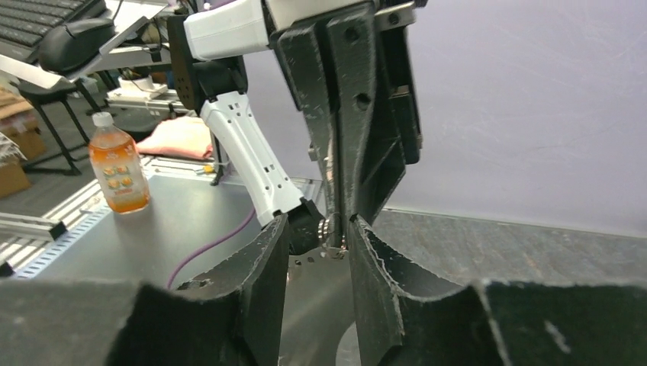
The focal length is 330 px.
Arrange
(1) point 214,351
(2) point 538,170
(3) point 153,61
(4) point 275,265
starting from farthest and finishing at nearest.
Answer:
(2) point 538,170, (3) point 153,61, (4) point 275,265, (1) point 214,351

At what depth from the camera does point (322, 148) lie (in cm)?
17.5

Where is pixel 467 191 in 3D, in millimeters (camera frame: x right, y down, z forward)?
(334, 16, 755)

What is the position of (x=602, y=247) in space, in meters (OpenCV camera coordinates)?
(0.543, 0.123, 0.632)

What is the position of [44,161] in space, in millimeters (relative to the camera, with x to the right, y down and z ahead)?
(-1993, -164, 2349)

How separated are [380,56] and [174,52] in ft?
1.203

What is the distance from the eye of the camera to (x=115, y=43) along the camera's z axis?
41.1cm

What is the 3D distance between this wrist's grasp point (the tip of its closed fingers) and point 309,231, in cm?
31.5

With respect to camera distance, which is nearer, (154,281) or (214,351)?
(214,351)

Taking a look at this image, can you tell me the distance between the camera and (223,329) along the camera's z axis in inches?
2.04

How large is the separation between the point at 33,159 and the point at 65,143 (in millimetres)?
256

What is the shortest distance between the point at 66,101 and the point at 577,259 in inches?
111.16

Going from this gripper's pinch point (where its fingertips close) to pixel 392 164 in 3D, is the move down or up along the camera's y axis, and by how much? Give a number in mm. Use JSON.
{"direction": "up", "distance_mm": 29}

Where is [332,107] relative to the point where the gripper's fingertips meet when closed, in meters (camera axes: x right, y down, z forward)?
(0.007, -0.058, 0.026)

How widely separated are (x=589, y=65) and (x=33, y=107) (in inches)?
121.72

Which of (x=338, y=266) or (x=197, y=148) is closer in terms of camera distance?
(x=338, y=266)

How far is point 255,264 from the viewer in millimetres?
89

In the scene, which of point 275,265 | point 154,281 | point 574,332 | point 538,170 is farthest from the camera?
point 538,170

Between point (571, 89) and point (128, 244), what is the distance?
869 mm

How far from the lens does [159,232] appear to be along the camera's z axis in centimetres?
64.0

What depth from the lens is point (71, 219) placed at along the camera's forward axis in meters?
0.665

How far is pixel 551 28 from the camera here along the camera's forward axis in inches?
21.96

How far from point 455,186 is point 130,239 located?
2.254 ft

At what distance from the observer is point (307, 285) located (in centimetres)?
54.1

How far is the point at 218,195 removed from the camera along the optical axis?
2.454 feet

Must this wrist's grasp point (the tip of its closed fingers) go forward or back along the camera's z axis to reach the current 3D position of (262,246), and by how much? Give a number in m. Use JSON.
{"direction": "back", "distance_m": 0.046}
